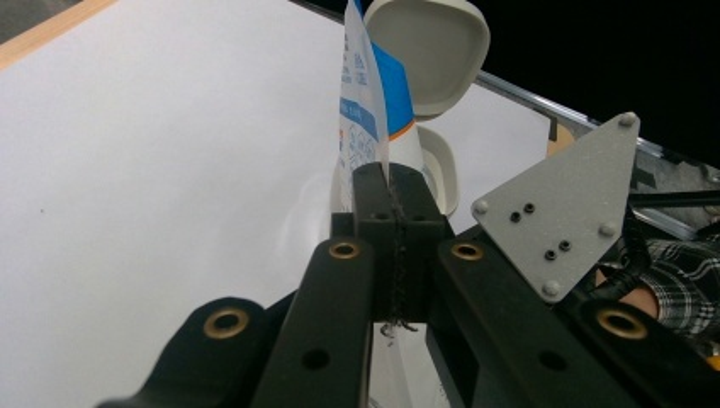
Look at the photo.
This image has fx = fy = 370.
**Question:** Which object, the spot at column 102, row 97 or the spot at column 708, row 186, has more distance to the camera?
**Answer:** the spot at column 708, row 186

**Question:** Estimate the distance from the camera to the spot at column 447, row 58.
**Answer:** 8.7 inches

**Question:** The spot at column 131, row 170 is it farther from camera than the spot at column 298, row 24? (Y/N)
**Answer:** N

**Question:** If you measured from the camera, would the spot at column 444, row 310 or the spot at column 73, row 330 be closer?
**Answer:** the spot at column 444, row 310

